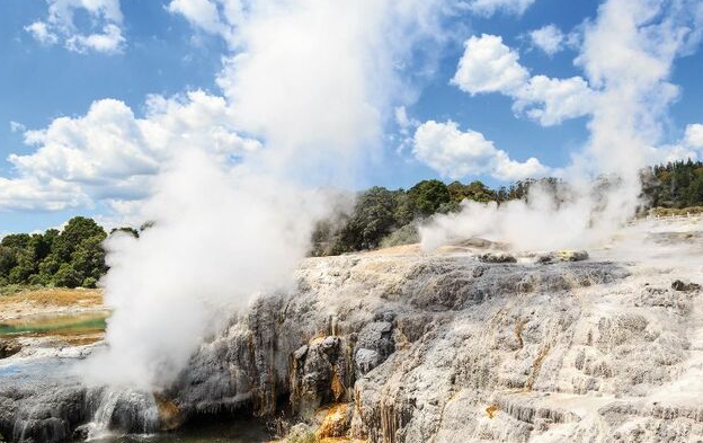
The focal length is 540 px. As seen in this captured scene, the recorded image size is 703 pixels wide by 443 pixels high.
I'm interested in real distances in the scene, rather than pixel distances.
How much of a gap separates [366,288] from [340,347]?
2172 mm

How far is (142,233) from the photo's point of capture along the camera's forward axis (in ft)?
64.7

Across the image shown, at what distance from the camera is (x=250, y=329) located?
54.0 feet

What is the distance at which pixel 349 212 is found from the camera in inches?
1576

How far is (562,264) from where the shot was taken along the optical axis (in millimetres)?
15014

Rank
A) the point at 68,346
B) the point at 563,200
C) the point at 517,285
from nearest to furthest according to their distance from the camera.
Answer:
1. the point at 517,285
2. the point at 68,346
3. the point at 563,200

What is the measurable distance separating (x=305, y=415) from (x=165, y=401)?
411cm

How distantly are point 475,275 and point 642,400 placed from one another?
657cm

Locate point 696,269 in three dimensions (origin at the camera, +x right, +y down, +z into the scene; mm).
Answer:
(8312, 1168, 12865)

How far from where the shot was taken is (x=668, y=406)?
7296 mm

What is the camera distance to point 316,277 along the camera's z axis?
17287 mm

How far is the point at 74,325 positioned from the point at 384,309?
2874 centimetres

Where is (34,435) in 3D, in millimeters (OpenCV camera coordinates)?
(-8279, 5589, 14387)

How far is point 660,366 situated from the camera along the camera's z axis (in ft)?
29.0

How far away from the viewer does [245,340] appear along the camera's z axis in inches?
645

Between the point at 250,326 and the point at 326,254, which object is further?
the point at 326,254

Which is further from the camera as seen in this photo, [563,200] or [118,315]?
[563,200]

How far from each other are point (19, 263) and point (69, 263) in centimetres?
852

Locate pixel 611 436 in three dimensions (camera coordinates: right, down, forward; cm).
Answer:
(352, 291, 730)

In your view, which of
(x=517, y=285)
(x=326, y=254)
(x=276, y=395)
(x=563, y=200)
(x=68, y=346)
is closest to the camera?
(x=517, y=285)

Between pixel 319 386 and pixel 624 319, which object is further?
pixel 319 386

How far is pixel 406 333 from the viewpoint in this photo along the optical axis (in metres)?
12.9

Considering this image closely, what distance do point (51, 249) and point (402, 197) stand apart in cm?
4566
